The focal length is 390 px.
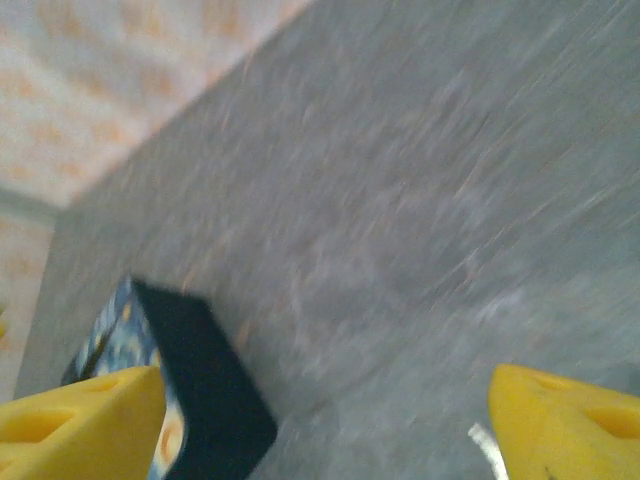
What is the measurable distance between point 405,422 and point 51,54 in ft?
1.95

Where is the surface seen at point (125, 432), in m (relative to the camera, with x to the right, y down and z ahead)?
(-0.040, 0.039, 0.078)

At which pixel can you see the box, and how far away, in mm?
(205, 400), 249 mm

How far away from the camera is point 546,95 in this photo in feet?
0.75

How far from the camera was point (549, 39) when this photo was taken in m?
0.24

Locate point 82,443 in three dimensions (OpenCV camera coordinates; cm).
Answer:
(-4.0, 3.5, 6.5)

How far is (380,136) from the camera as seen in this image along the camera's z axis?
0.988 feet

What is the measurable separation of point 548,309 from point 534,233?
0.04m

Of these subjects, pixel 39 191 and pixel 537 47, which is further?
pixel 39 191

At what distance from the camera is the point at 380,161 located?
294 millimetres

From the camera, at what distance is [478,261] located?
22.5cm

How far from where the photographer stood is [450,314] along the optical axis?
0.740ft

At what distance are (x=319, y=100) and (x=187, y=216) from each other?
0.665ft

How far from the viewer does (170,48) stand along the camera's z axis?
1.648 ft

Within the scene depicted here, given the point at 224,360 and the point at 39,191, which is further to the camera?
the point at 39,191

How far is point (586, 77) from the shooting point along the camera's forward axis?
0.22 metres

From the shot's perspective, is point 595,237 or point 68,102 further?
point 68,102

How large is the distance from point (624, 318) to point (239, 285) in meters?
0.28
